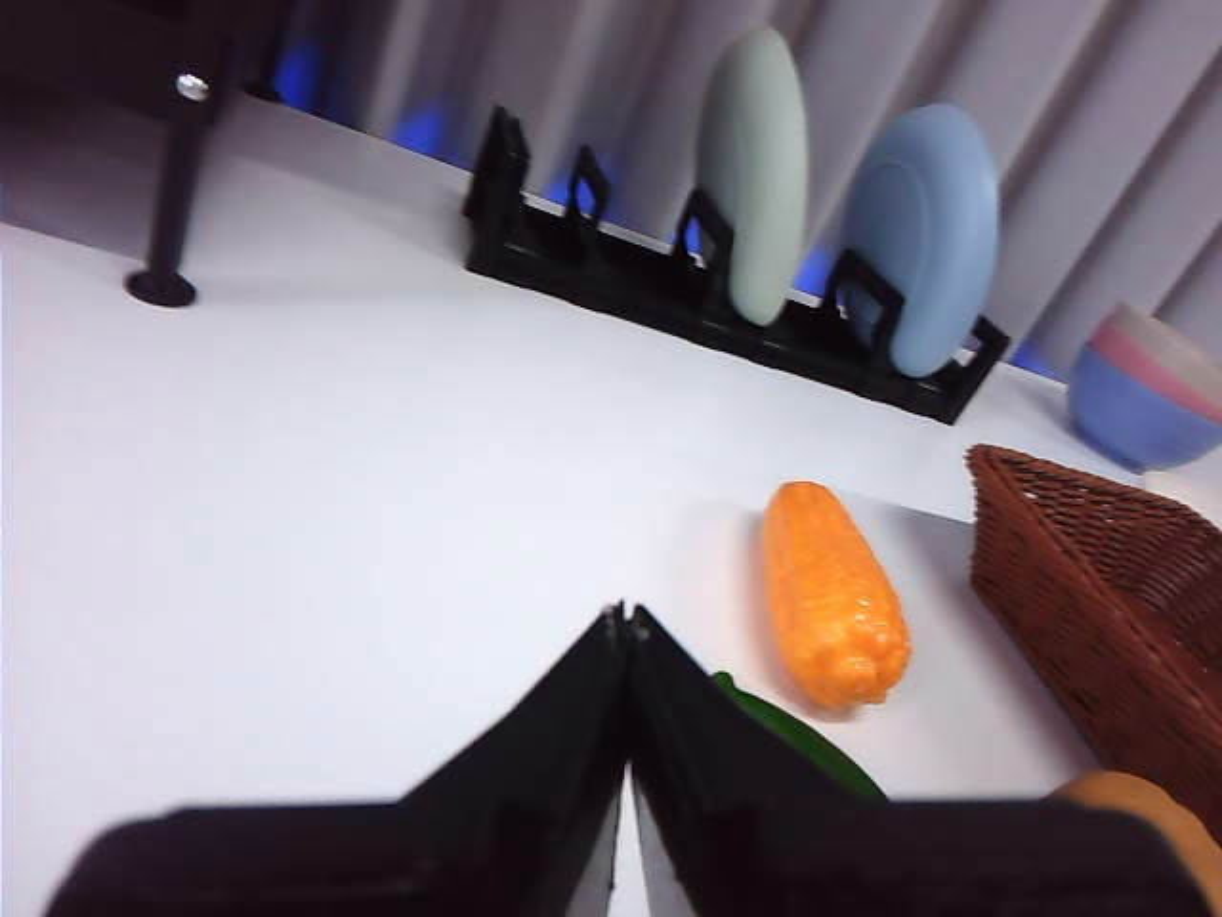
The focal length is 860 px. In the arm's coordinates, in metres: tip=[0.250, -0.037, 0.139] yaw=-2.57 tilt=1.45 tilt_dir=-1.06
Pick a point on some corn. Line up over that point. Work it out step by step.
Corn: at (833, 597)
Spot straight below the gripper: below the image
Gap right in the image ≈ 0.114 m
Gap up in the image ≈ 0.154 m
Image right, in the arm's axes = (cos(yaw), sin(yaw)) = (cos(-2.57), sin(-2.57)) = (-0.841, -0.541)
Image up, in the arm's axes = (-sin(yaw), cos(yaw)) = (0.541, -0.841)
Move = gap right * image right + gap up * image up = 0.114 * (-0.841, -0.541) + 0.154 * (0.541, -0.841) = (-0.013, -0.191) m
Goal = tip + move = (0.250, -0.037) + (-0.013, -0.191) = (0.237, -0.228) m
Distance to move = sqrt((-0.013)^2 + (-0.191)^2) = 0.191 m
Lined up to begin with (within 0.02 m)? 0.191 >= 0.02, so no
